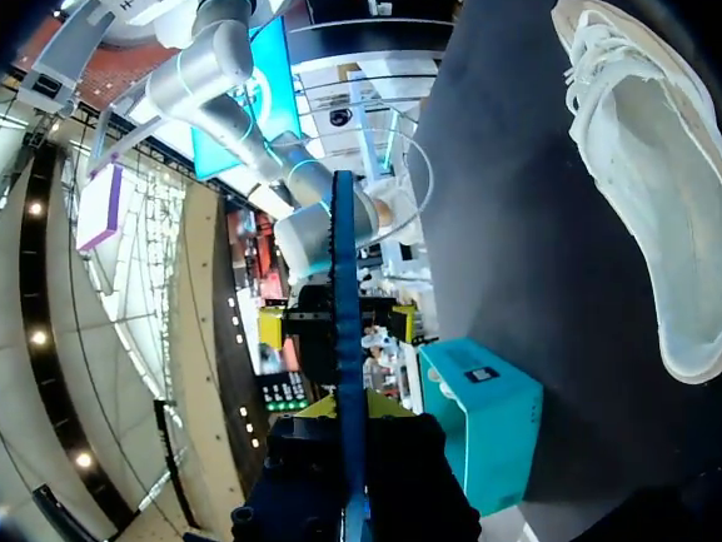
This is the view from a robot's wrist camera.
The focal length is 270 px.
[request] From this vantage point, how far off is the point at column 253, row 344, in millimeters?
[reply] I'd say 6338 millimeters.
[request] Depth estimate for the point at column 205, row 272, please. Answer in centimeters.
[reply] Roughly 526.0 centimeters.
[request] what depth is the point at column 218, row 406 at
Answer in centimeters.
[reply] Approximately 480.0 centimeters.
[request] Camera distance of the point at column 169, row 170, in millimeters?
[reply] 4210 millimeters from the camera.
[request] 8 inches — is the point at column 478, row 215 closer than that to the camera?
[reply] No
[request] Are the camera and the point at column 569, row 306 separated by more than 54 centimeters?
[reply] No
